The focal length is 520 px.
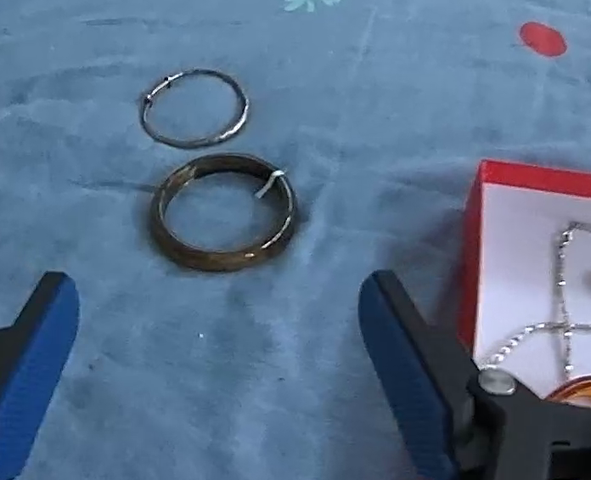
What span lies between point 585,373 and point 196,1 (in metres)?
0.386

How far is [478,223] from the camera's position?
234 mm

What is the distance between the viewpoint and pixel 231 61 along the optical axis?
0.345 m

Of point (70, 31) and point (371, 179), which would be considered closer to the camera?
point (371, 179)

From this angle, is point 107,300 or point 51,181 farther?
point 51,181

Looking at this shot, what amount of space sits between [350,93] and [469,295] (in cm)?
16.5

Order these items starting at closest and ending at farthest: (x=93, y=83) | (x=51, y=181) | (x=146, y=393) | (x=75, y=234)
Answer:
(x=146, y=393)
(x=75, y=234)
(x=51, y=181)
(x=93, y=83)

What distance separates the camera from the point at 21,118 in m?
0.308

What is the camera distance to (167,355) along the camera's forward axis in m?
0.224

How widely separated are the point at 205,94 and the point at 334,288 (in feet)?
0.529

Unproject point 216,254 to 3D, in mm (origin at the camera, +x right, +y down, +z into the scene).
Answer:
(-37, 7, 248)

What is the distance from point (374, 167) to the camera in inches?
11.46

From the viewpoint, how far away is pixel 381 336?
106 mm

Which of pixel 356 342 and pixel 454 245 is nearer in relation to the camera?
pixel 356 342

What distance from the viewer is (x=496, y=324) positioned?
9.48 inches

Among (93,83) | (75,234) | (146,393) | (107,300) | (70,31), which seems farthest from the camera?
(70,31)

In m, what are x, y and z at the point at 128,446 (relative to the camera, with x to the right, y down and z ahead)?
(-0.066, 0.089, 0.200)

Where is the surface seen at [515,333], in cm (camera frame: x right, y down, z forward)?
(10.8, 4.9, 23.8)

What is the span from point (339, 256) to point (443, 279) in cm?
5.3

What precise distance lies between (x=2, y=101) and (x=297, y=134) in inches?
8.31

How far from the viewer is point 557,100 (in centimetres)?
33.0

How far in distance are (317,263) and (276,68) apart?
15.8cm

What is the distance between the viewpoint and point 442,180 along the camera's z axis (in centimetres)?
28.7
